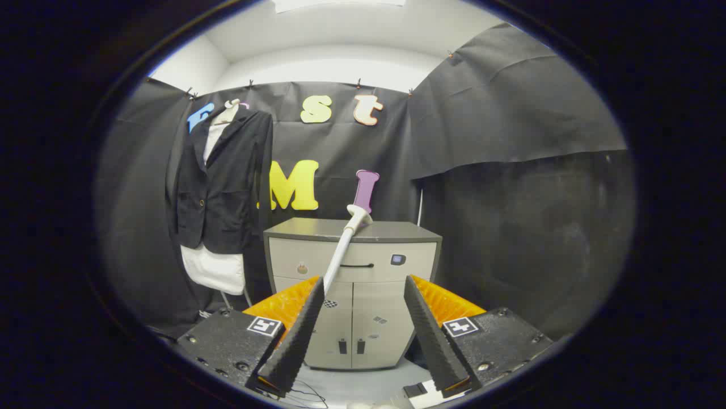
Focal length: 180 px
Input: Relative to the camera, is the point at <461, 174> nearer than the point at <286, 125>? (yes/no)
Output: yes
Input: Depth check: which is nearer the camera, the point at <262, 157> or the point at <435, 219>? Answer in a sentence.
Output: Measured from the camera, the closer of the point at <262, 157> and the point at <435, 219> is the point at <262, 157>.
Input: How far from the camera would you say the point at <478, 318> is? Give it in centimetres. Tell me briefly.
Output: The depth of the point at <478, 318> is 6.3 centimeters.
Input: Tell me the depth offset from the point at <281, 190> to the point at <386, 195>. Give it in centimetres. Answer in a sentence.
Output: Subtracting the depth of the point at <281, 190> from that of the point at <386, 195> gives 15.5 centimeters.
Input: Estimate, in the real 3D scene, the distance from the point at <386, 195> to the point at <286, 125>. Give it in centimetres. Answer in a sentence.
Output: In the real scene, the point at <386, 195> and the point at <286, 125> are separated by 81.3 centimeters, point to point.
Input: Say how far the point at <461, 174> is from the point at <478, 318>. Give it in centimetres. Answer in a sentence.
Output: The vector from the point at <461, 174> to the point at <478, 318> has a length of 80.1 centimeters.
